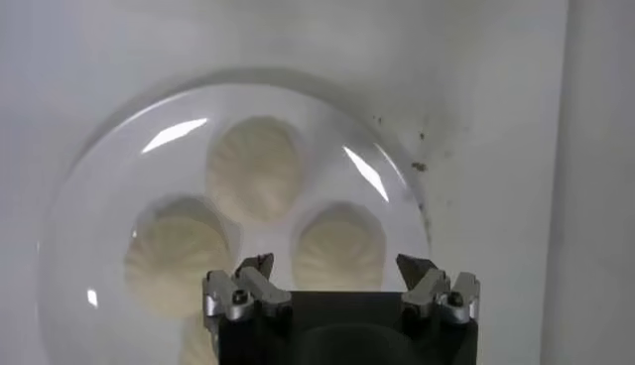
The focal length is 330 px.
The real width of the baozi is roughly 81 millimetres.
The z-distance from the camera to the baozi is 279 millimetres.
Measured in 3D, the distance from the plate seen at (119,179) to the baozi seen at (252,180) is 105 millimetres.
